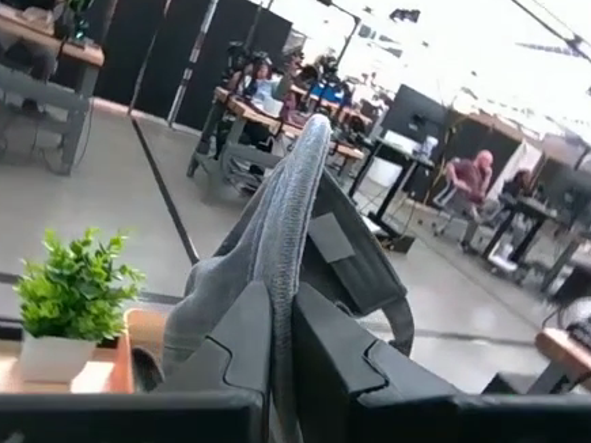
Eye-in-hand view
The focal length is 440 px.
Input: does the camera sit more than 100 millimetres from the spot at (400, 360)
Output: no
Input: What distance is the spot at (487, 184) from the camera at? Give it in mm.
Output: That's 5232 millimetres.
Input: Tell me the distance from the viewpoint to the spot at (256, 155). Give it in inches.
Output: Looks like 155.9 inches.
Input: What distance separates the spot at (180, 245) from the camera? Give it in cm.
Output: 296.6 centimetres.
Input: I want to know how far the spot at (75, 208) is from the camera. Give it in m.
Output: It's about 2.748 metres away.
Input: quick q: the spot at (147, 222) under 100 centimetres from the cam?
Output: no
